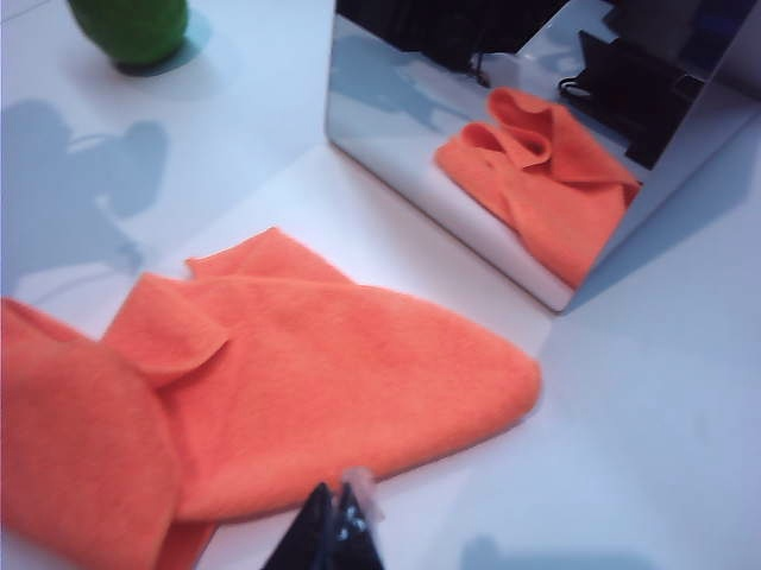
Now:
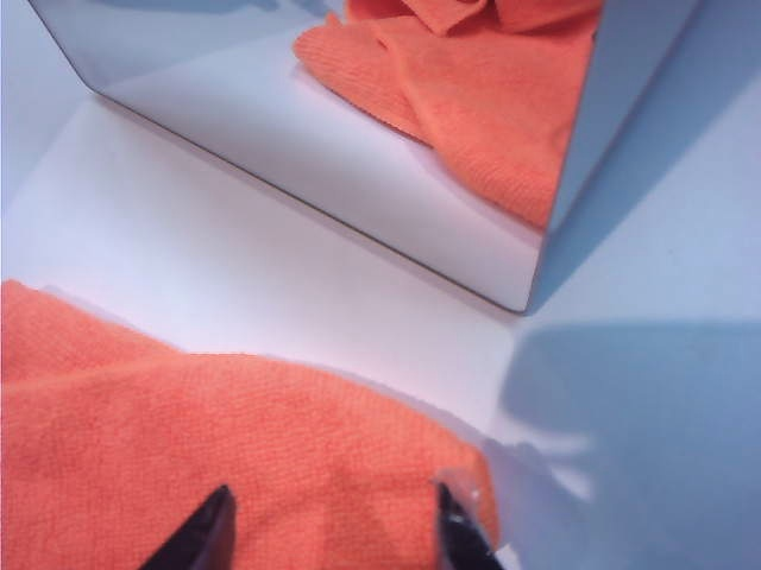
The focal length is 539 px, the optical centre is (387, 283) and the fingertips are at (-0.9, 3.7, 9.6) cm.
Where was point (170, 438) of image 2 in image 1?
[368, 327]
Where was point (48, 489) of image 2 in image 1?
[290, 336]
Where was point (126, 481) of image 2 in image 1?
[337, 343]
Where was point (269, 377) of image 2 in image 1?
[427, 309]
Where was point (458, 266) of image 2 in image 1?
[530, 282]
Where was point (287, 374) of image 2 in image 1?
[436, 310]
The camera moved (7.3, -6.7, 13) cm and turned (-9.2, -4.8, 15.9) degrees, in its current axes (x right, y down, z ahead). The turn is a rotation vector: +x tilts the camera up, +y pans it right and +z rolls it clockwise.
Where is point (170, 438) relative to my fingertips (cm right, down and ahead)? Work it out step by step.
Match in image 1: (368, 327)
Lens distortion: small
Without the rotation = (368, 327) rotated by (9.2, 4.8, -15.9) degrees = (414, 239)
Disparity in x = 414 - 170 = 244 px
Pixels from centre = 414 - 387 = 27 px
Depth = (focal length * move right - pixels from centre * move ahead) / disparity = (539 * 7.3 - 27 * 13) / 244 = (3934.7 - 351) / 244 = 3583.7 / 244 = 14.7 cm
Right of the camera = (x - centre x) * depth / focal length = (170 - 387) * 14.7 / 539 = -5.9 cm
Down from the camera = (y - centre y) * depth / focal length = (438 - 283) * 14.7 / 539 = 4.2 cm
Offset = (right, down, depth) - fingertips = (-5.9, 4.2, 14.7) - (-0.9, 3.7, 9.6) = (-5.0, 0.5, 5.1) cm
Between the fingers? no
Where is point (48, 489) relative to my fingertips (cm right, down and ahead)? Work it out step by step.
Match in image 1: (290, 336)
Lens distortion: small
Without the rotation = (290, 336) rotated by (9.2, 4.8, -15.9) degrees = (342, 268)
Disparity in x = 342 - 48 = 294 px
Pixels from centre = 342 - 387 = -45 px
Depth = (focal length * move right - pixels from centre * move ahead) / disparity = (539 * 7.3 - (-45) * 13) / 294 = (3934.7 - (-585)) / 294 = 4519.7 / 294 = 15.4 cm
Right of the camera = (x - centre x) * depth / focal length = (48 - 387) * 15.4 / 539 = -9.7 cm
Down from the camera = (y - centre y) * depth / focal length = (489 - 283) * 15.4 / 539 = 5.9 cm
Offset = (right, down, depth) - fingertips = (-9.7, 5.9, 15.4) - (-0.9, 3.7, 9.6) = (-8.8, 2.2, 5.8) cm
Between the fingers? no
